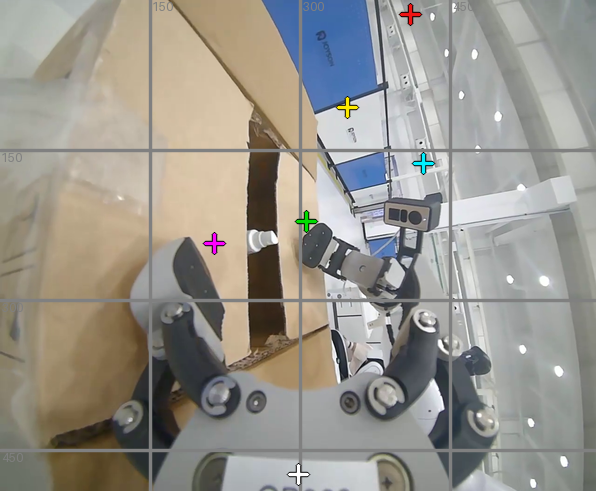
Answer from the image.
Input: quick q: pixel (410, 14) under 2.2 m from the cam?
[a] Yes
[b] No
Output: b
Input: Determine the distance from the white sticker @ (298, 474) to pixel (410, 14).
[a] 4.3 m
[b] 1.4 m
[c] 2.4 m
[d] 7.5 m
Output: d
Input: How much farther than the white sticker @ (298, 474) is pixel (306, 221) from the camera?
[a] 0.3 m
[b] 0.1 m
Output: a
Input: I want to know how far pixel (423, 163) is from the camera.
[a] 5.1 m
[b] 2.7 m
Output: a
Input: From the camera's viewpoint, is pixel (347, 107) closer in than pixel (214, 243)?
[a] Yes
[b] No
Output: b
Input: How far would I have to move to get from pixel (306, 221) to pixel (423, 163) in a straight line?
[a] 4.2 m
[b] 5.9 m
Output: b
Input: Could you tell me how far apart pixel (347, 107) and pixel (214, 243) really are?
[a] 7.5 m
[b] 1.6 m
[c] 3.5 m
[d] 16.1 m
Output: c
